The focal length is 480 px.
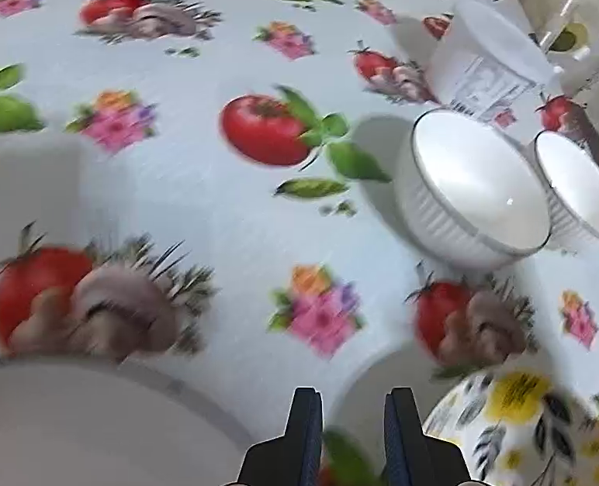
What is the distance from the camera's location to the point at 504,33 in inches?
15.86

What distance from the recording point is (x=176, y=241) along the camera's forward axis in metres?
0.26

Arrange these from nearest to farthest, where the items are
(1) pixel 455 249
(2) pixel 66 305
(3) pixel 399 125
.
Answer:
(2) pixel 66 305
(1) pixel 455 249
(3) pixel 399 125

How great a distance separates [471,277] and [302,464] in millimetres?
277

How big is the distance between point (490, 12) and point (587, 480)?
43.3 cm

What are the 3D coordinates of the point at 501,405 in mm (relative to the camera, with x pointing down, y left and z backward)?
(93, -115, -245)

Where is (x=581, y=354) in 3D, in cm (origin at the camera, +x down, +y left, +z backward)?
(9.0, -23.4, -33.9)

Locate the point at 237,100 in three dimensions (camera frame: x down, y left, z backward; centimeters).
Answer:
(-10.4, 4.6, -33.5)

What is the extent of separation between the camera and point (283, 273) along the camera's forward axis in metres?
0.28

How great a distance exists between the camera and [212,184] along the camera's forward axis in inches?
11.36

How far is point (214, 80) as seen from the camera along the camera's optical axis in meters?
0.34

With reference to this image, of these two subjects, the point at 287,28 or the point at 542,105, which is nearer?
the point at 287,28

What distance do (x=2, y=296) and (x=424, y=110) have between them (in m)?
0.37

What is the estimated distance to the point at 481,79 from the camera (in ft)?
1.30

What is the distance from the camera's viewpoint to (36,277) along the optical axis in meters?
0.22

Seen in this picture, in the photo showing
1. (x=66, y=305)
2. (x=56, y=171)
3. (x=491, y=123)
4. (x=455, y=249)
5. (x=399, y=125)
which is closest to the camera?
(x=66, y=305)

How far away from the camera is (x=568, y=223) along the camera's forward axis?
0.33 meters

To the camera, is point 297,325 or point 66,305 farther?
point 297,325

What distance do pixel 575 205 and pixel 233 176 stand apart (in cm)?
33.0

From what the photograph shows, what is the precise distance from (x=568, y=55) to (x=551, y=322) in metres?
0.55

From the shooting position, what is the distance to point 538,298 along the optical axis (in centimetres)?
35.0

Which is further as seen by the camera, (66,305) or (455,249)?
(455,249)

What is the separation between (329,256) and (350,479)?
0.13 meters
